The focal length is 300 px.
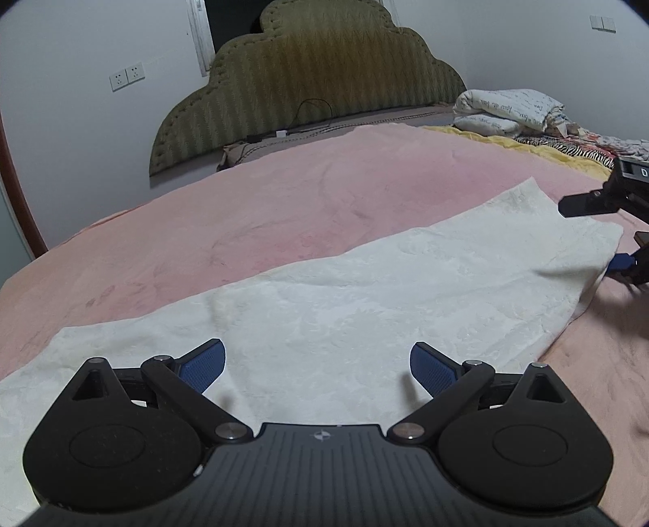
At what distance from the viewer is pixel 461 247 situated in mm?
246

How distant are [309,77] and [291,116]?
255mm

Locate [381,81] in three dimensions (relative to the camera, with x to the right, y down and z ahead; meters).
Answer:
(0.380, -1.209, 1.561)

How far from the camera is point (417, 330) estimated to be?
0.18 m

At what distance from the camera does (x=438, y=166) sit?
1.486ft

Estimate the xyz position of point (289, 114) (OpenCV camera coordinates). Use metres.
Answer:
(-0.160, -0.854, 1.432)

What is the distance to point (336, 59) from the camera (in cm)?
138.9

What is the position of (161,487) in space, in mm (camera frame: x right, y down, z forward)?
(-31, 42, 42)

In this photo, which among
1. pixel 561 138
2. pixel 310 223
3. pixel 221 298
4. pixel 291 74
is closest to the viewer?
pixel 221 298

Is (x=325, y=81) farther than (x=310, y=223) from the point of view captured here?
Yes

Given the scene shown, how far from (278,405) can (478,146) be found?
575 millimetres

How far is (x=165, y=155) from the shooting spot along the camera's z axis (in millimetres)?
1259

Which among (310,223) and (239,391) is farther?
(310,223)

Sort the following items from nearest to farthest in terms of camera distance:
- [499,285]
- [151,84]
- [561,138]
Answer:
[499,285], [561,138], [151,84]

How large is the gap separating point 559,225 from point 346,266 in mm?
228

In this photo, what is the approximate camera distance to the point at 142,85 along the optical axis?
1.08 metres

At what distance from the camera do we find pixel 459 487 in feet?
0.15

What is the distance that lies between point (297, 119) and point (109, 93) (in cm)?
103.9

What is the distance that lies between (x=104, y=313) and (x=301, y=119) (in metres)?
1.48

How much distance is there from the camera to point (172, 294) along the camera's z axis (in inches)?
12.06

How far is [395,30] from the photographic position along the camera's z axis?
1442 millimetres

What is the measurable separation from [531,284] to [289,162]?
54.3cm

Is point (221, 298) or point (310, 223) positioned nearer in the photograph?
point (221, 298)
